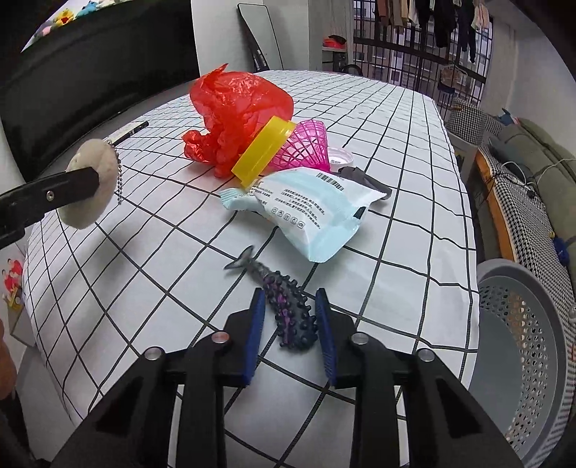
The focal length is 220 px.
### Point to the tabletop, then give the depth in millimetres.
(x=144, y=252), 155 mm

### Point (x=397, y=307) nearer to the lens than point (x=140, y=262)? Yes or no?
Yes.

